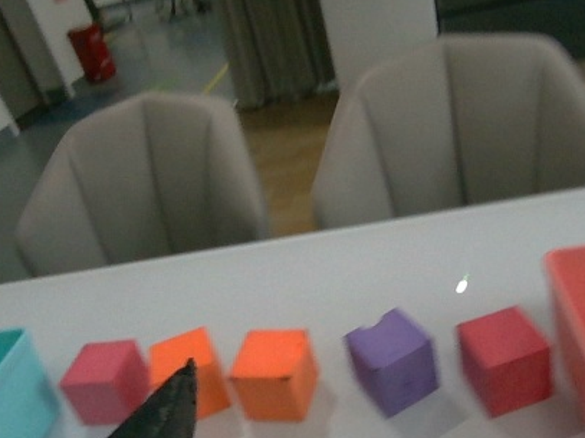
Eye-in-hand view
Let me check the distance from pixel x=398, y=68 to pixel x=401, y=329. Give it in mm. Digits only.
568
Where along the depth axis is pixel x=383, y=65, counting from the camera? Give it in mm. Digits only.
956
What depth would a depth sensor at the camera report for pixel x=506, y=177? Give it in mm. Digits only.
930
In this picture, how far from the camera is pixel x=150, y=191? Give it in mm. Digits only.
1060
